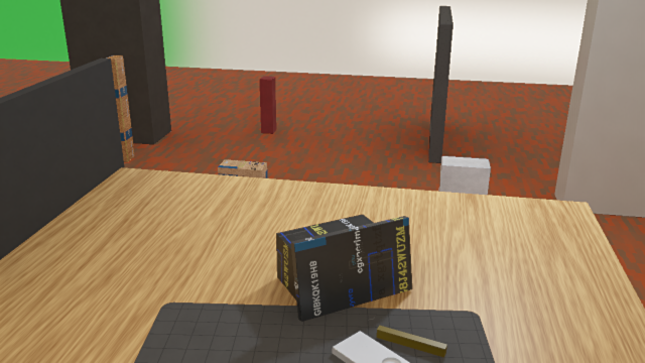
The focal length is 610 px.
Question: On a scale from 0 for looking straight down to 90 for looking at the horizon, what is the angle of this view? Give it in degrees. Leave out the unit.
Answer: 67

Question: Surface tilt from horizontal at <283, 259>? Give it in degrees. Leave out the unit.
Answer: 90

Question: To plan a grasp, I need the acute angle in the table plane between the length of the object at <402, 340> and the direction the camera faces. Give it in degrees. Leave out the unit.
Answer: 64

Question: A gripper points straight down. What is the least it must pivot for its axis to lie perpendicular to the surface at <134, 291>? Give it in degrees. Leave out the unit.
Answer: 0

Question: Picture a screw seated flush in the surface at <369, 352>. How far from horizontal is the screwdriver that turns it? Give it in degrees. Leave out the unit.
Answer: 90

